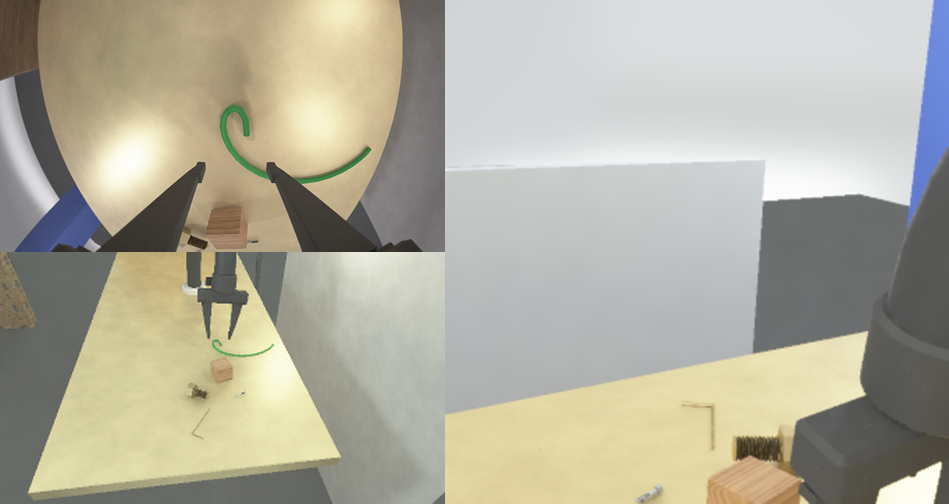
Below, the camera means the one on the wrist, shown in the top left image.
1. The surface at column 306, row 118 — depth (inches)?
5.6 in
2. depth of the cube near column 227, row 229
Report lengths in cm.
17.1 cm
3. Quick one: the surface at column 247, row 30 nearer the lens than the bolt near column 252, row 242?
yes
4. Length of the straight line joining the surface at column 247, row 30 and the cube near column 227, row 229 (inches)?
8.2 in
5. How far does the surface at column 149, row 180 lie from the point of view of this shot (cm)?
20.6 cm
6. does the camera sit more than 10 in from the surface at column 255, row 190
no
